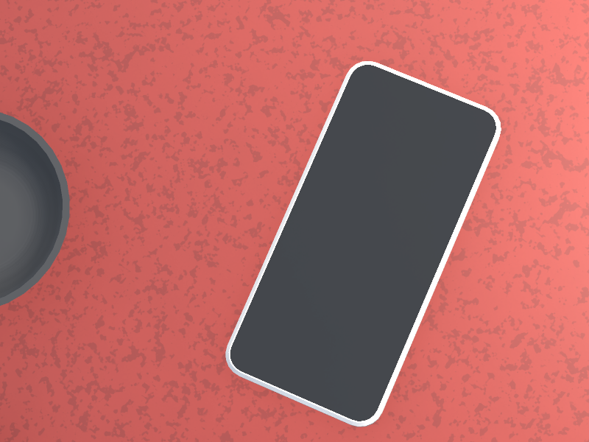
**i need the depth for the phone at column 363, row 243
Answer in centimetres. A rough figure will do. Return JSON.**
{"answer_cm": 70}

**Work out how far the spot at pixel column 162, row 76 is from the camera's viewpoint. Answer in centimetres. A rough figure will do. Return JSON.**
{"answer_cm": 73}

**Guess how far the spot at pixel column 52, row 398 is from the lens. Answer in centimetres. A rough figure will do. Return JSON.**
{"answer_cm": 71}

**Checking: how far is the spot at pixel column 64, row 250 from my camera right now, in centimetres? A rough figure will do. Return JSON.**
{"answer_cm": 72}

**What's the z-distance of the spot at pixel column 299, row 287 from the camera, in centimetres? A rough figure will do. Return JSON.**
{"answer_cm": 70}

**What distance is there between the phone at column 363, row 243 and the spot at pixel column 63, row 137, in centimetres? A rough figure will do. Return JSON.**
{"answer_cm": 14}

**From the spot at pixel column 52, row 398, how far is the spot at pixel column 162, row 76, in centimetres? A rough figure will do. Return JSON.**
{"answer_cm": 15}

